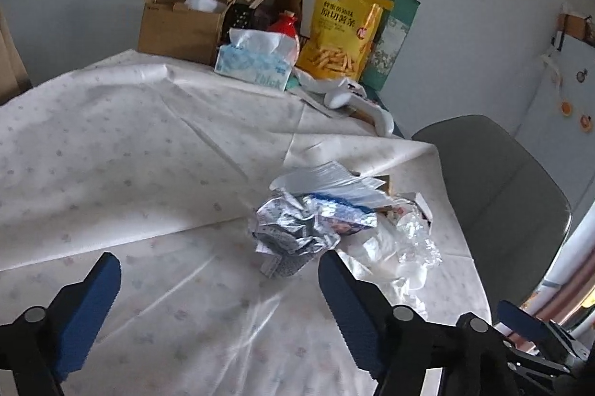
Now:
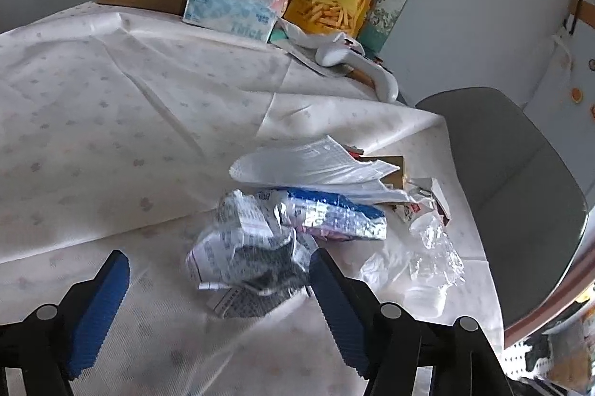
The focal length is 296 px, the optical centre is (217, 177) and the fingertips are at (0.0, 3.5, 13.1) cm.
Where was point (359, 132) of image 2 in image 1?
[359, 161]
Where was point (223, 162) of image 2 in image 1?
[263, 183]
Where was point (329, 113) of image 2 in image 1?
[336, 147]
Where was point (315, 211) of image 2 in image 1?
[329, 207]
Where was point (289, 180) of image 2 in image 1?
[310, 189]
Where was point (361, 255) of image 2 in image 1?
[361, 240]
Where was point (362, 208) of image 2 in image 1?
[359, 207]
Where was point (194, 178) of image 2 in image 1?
[245, 192]
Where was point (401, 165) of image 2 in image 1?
[387, 181]
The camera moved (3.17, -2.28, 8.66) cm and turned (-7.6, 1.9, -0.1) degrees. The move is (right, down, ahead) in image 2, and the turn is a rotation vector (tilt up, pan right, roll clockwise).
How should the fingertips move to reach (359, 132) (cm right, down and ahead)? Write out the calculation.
Match in image 1: (359, 161)
Lens distortion: too large to triangulate
Depth by eye ≈ 28.6 cm
Right of the camera ≈ 15.0 cm
Down from the camera ≈ -4.7 cm
Offset = (right, down, depth) − fingertips = (15.0, -4.7, 28.6) − (0.0, 3.5, 13.1) = (15.0, -8.2, 15.5) cm
If I closed now, would that point be between the fingertips? no
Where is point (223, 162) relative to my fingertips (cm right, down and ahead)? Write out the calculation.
Match in image 1: (263, 183)
Lens distortion: small
With the camera's turn undone = (263, 183) rotated by (7.6, -1.9, 0.1) degrees = (253, 144)
Parallax in x = 253 − 223 = 30 px
Pixels from centre = 253 − 217 = 36 px
Depth = (focal length × move right − pixels from centre × move ahead) / parallax = (296 × 3.17 − 36 × 8.66) / 30 = (938.32 − 311.76) / 30 = 626.56 / 30 = 20.9 cm
Right of the camera = (x − centre x) × depth / focal length = (223 − 217) × 20.9 / 296 = 0.4 cm
Down from the camera = (y − centre y) × depth / focal length = (162 − 177) × 20.9 / 296 = -1.1 cm
Offset = (right, down, depth) − fingertips = (0.4, -1.1, 20.9) − (0.0, 3.5, 13.1) = (0.4, -4.6, 7.8) cm
If I closed now, would that point be between the fingertips? no
